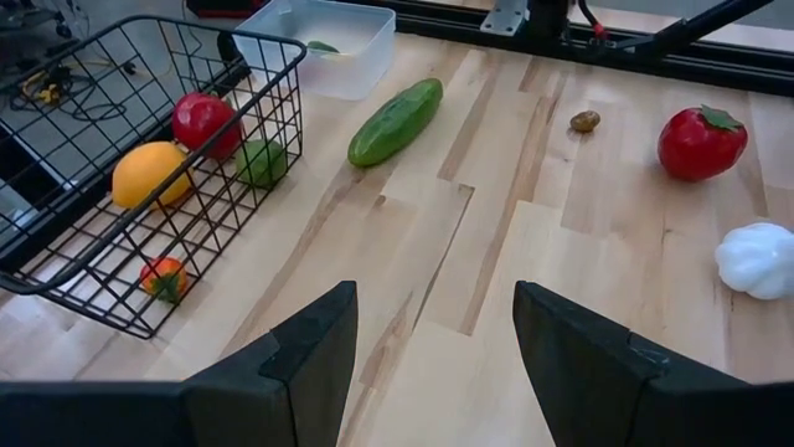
Would the basket at (67, 273) have to move left to line up with the gripper?

no

Tell me whether the cucumber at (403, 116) has to head closer to the camera or farther from the camera to reach the basket at (67, 273).

closer

Judging by the photo, is the basket at (67, 273) more to the left or more to the right than the cucumber?

left

Measured directly from the gripper's fingertips, is the garlic at most 5.3 inches away?

no

